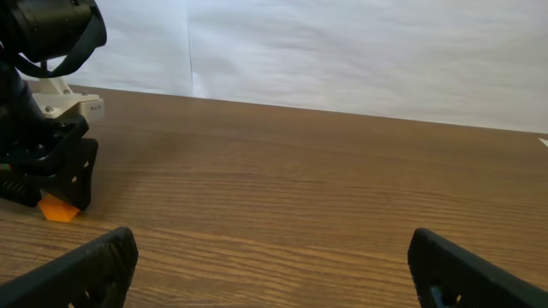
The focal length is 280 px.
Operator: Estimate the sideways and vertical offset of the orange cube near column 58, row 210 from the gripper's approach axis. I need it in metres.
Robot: left by 0.240m, then down by 0.124m
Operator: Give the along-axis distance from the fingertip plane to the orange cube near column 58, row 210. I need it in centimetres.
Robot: 16.5cm
